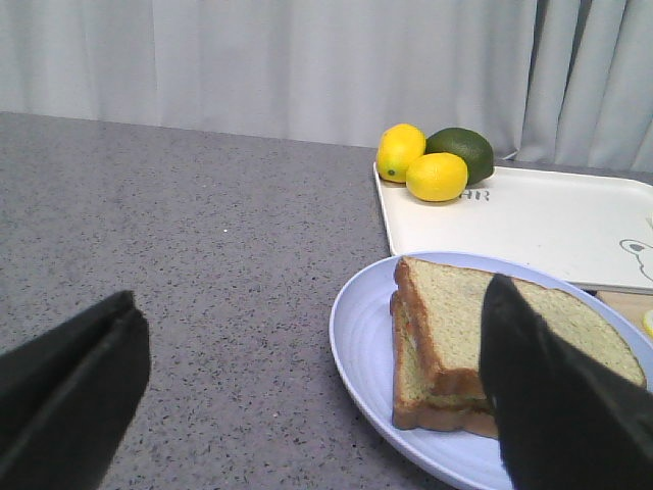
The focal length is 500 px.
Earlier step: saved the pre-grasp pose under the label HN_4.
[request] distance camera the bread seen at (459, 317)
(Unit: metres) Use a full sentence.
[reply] Seen from the camera, the bread seen at (459, 317) lies at a depth of 0.31 meters.
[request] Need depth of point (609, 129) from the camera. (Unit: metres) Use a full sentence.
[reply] The distance from the camera to point (609, 129) is 0.73 meters.
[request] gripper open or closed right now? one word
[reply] open
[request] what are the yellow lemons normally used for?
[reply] flavoring food and drinks
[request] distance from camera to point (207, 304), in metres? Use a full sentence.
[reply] As far as I can tell, point (207, 304) is 0.39 meters from the camera.
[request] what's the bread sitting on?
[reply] The bread is on a pale blue plate.
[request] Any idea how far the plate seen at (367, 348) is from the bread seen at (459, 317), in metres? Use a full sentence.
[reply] The bread seen at (459, 317) lies at a distance from the plate seen at (367, 348) of about 0.07 meters.
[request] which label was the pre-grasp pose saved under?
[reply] The pre-grasp pose was saved under HN_4.
